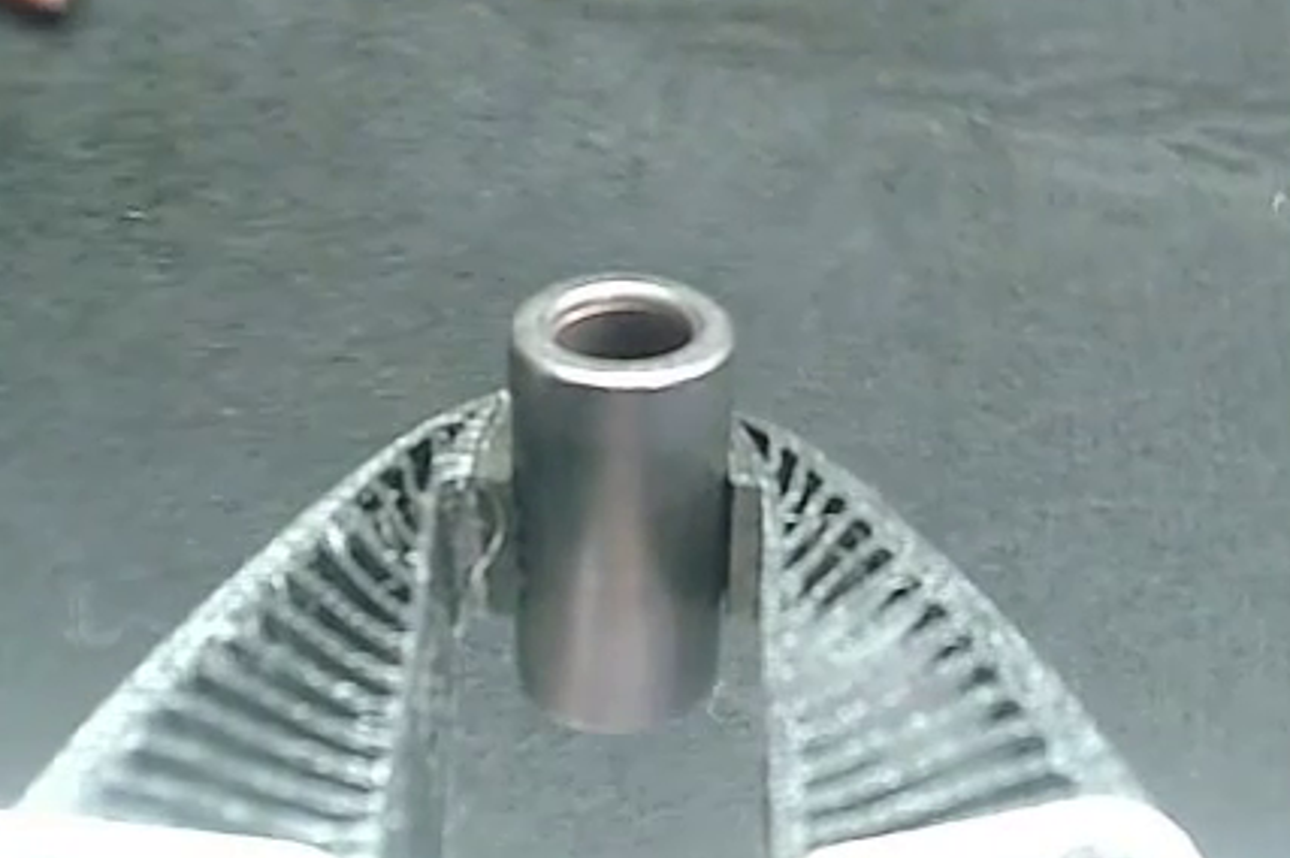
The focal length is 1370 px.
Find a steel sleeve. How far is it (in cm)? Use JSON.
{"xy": [623, 569], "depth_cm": 11.8}
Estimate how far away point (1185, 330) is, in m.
0.271
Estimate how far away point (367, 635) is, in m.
0.098
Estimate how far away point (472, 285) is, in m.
0.242
